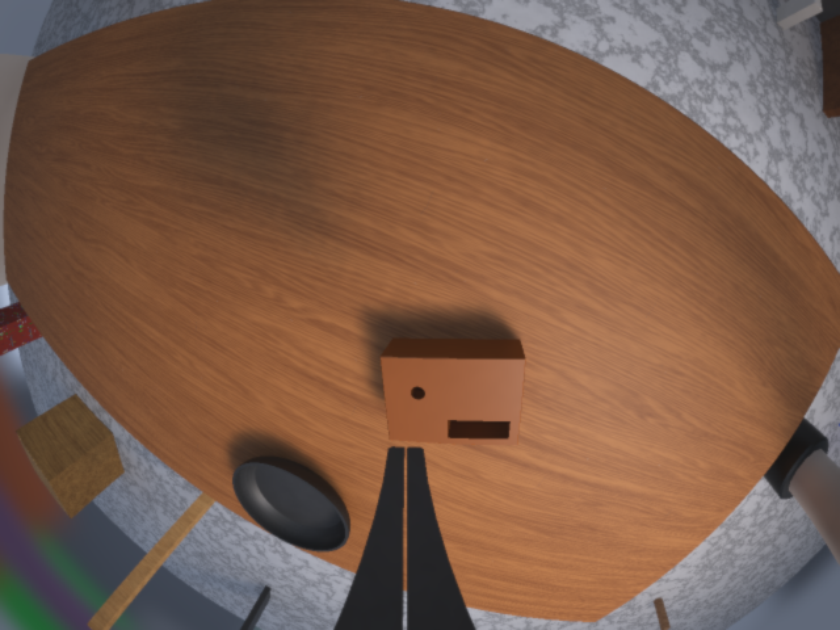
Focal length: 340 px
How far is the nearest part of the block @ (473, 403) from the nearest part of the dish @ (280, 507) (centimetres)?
9.8 centimeters.

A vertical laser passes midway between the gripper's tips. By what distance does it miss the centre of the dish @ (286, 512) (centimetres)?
21.7 centimeters.

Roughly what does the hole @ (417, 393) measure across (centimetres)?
0.9 centimeters.

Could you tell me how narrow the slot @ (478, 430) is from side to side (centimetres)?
1.4 centimeters.

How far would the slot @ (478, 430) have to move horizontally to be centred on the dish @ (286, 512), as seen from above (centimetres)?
21.3 centimeters.

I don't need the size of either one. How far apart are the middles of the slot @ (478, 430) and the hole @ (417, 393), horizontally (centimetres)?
4.4 centimeters.

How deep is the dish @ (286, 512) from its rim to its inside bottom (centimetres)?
2.3 centimeters.

